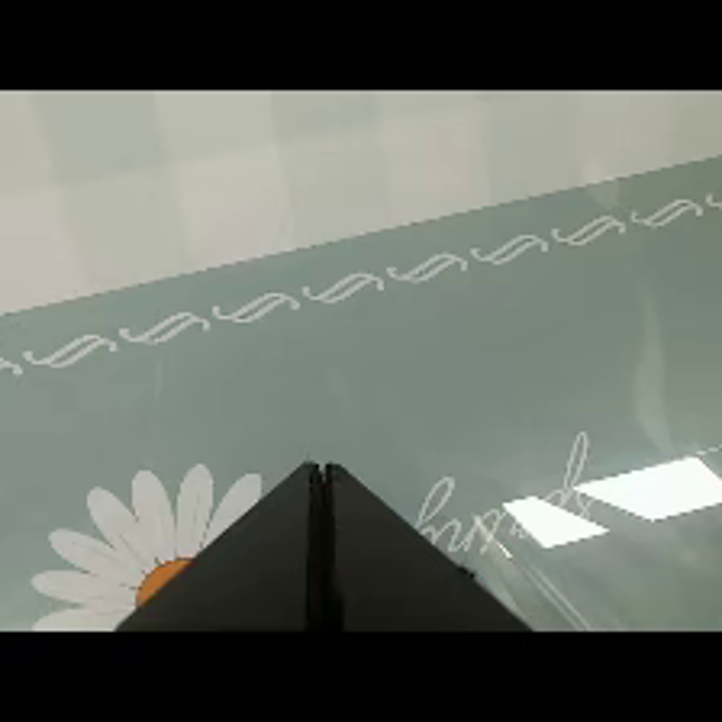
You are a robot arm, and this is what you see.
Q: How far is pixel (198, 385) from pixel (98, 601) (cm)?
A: around 9.9 cm
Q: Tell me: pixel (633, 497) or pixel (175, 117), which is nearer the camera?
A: pixel (175, 117)
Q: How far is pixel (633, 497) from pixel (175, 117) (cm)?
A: around 26.0 cm
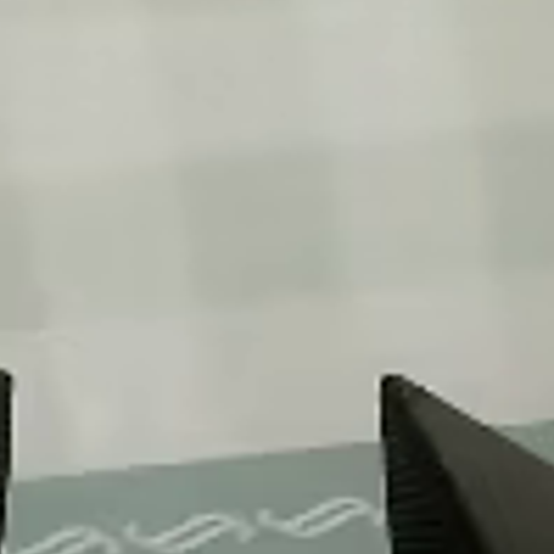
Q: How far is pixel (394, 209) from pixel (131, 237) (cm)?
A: around 6.8 cm
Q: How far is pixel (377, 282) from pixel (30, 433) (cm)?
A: around 9.7 cm
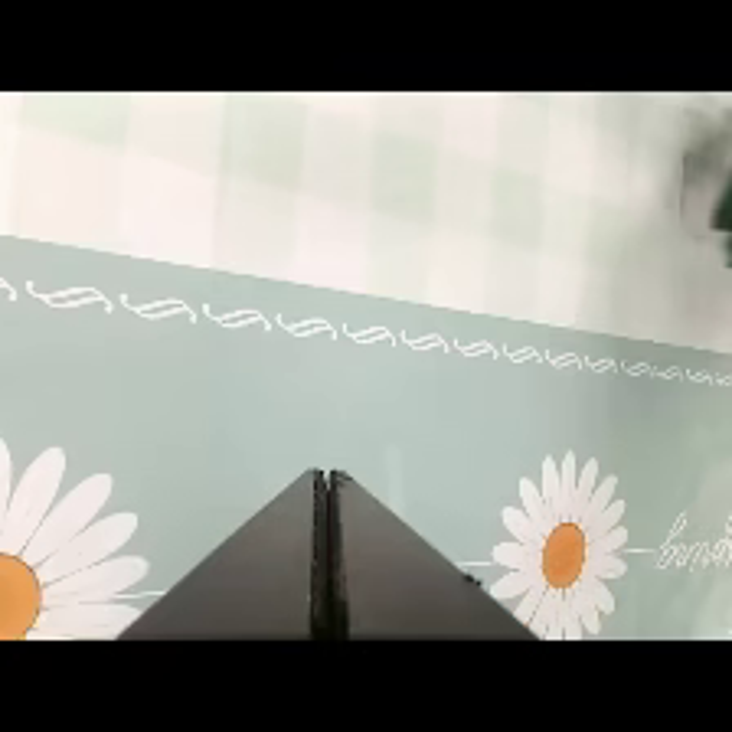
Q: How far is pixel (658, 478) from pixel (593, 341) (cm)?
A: around 11.1 cm
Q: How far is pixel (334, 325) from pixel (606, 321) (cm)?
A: around 19.5 cm
